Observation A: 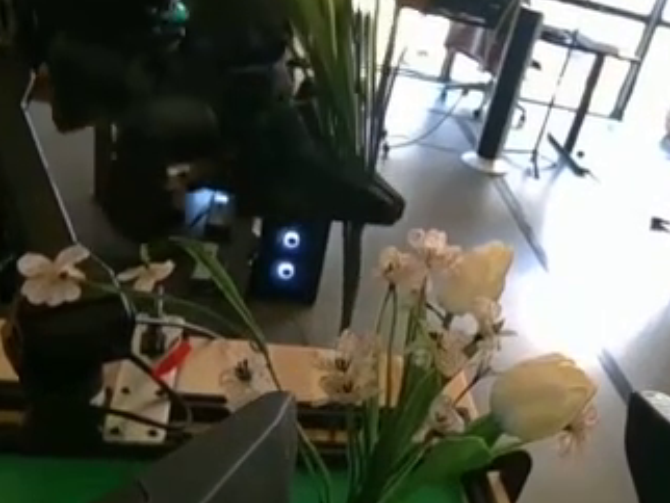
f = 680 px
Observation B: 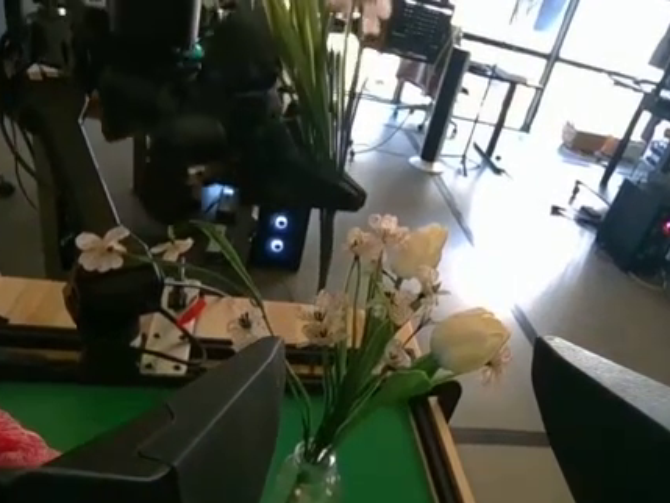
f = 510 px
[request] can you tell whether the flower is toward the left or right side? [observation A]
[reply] left
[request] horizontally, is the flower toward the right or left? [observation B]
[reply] left
